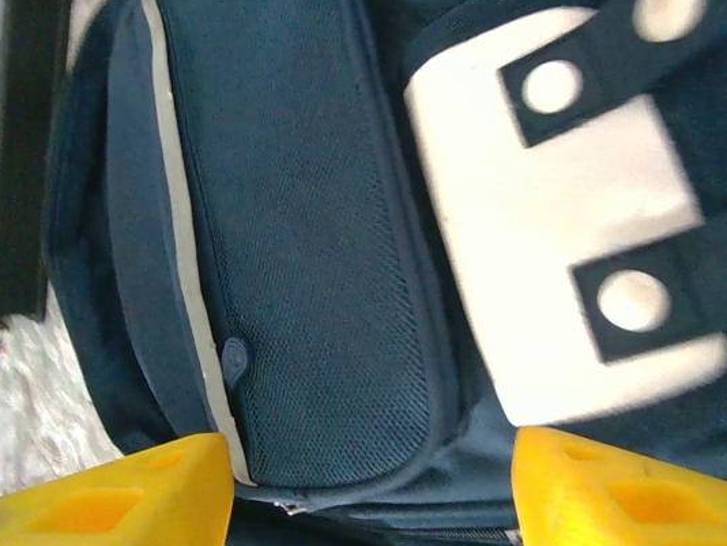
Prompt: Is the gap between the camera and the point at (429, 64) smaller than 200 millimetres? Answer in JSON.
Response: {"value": true}

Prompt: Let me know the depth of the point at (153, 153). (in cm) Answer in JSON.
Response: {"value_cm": 24.6}

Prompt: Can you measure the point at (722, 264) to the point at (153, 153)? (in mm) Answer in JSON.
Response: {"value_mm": 226}

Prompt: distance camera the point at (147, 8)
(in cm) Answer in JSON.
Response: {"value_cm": 24.4}

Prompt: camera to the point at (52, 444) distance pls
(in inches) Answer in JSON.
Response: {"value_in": 17.1}

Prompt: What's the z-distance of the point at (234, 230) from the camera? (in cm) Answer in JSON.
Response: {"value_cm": 20.7}

